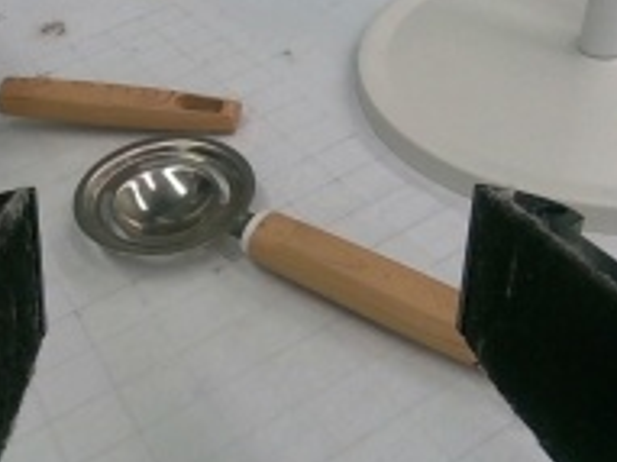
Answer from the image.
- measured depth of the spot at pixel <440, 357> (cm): 23.3
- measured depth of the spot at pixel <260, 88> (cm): 34.9
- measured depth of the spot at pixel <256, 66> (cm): 36.4
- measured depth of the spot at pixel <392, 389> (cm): 22.5
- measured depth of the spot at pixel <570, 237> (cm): 8.8
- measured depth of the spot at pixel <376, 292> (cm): 23.0
